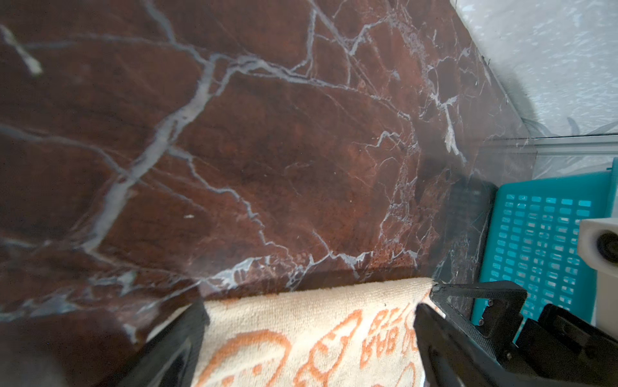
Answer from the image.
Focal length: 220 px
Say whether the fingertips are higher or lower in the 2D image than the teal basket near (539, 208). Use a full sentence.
In the 2D image, the fingertips appear lower than the teal basket near (539, 208).
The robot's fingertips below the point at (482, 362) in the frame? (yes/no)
No.
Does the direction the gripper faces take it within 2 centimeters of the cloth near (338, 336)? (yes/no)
No.
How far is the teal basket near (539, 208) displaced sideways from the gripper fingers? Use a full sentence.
The arm's lateral step to align the jaws with the teal basket is 30.5 centimeters to the right.
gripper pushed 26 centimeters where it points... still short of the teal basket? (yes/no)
No.
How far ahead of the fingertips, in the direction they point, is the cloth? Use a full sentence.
Along where the gripper points, the separation between its tips and the cloth is 2.7 centimeters.
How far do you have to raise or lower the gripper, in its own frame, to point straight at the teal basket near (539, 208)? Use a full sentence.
The TCP, moving up or down in the tool frame to center on the teal basket near (539, 208), needs to go 5.6 centimeters down.
